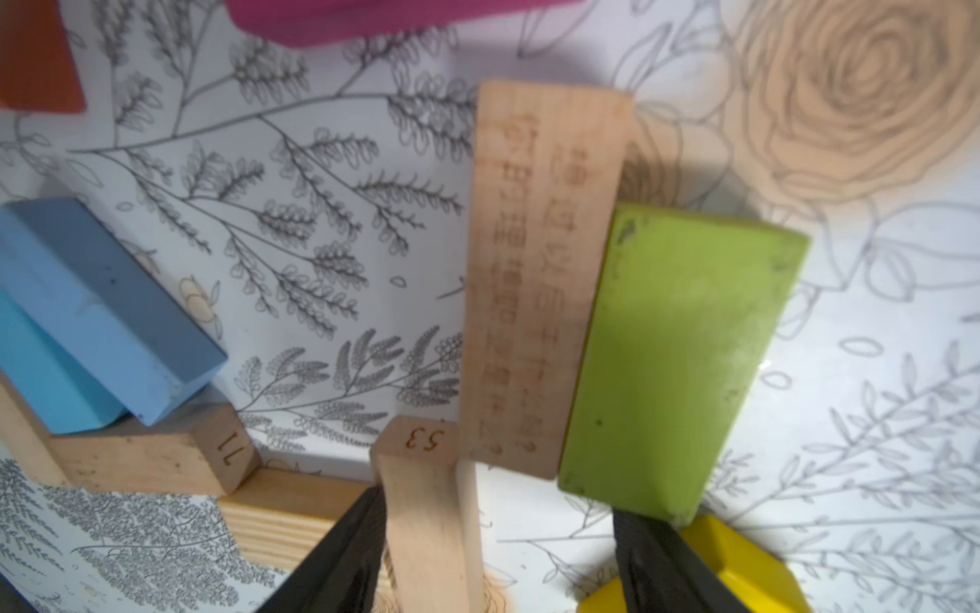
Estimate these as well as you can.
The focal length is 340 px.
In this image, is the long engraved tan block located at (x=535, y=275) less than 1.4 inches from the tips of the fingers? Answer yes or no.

no

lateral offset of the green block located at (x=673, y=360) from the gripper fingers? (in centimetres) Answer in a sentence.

Relative to the jaws, the side-to-side position of the green block located at (x=673, y=360) is 3.2 centimetres to the right.

